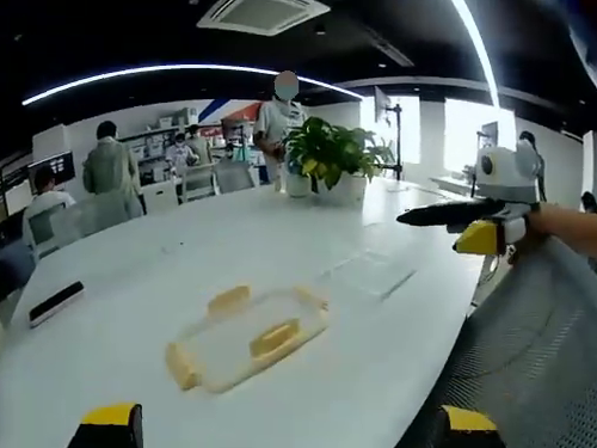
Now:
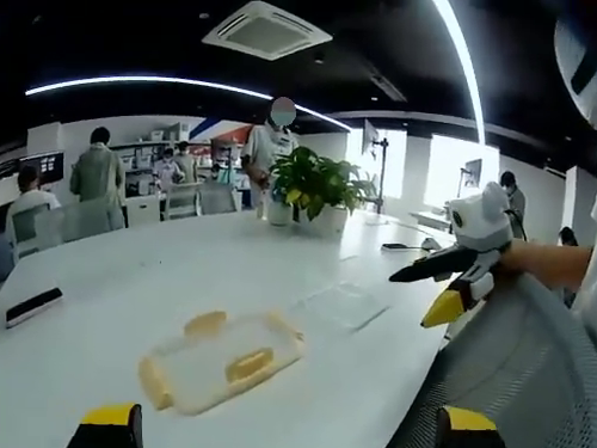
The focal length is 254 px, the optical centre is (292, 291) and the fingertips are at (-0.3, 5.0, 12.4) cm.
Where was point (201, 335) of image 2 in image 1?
[225, 313]
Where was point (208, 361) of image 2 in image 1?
[233, 338]
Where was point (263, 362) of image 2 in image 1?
[288, 334]
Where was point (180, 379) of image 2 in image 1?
[206, 358]
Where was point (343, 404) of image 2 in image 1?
[371, 374]
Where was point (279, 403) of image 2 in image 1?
[306, 375]
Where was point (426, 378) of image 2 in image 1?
[455, 344]
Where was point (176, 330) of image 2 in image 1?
[200, 311]
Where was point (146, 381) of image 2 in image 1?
[172, 364]
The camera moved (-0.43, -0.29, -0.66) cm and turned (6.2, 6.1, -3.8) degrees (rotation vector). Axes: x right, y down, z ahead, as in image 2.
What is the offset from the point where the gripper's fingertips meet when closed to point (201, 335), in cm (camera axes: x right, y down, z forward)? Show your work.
In image 1: (225, 313)
Lens distortion: small
Without the rotation = (225, 313) rotated by (-6.2, -6.1, 3.8) degrees = (192, 337)
Shift in x = 192 - 201 = -9 px, too small to triangulate
Depth ≈ 31.6 cm
Right of the camera ≈ -12.0 cm
Down from the camera ≈ 5.7 cm
Offset = (right, down, depth) - fingertips = (-12.0, 5.7, 31.6) - (-0.3, 5.0, 12.4) = (-11.7, 0.7, 19.2) cm
Between the fingers? no
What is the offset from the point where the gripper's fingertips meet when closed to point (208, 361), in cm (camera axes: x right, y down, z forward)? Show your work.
In image 1: (233, 338)
Lens distortion: too large to triangulate
Depth ≈ 27.9 cm
Right of the camera ≈ -9.9 cm
Down from the camera ≈ 8.2 cm
Offset = (right, down, depth) - fingertips = (-9.9, 8.2, 27.9) - (-0.3, 5.0, 12.4) = (-9.6, 3.2, 15.5) cm
Between the fingers? no
